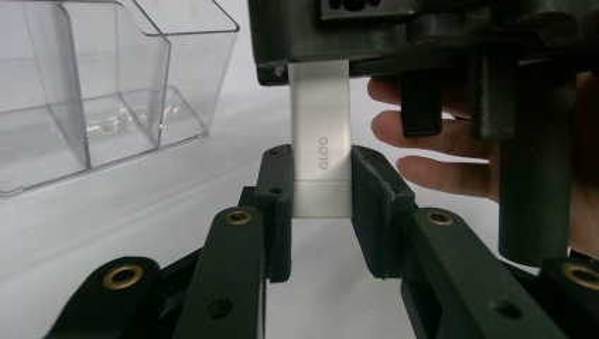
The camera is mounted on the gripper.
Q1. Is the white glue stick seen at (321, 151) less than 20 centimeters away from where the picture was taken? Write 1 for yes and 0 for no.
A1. 1

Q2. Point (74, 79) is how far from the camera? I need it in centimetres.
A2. 12.6 centimeters

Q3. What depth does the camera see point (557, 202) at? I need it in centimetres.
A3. 13.5 centimeters

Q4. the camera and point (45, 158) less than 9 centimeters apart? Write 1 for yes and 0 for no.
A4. 0

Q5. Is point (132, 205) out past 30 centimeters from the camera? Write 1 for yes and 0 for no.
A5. 0

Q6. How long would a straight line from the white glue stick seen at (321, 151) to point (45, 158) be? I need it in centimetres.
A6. 16.4 centimeters

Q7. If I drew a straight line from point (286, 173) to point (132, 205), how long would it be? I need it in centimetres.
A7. 12.5 centimeters

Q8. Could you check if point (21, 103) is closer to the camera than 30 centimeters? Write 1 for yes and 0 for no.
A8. 1

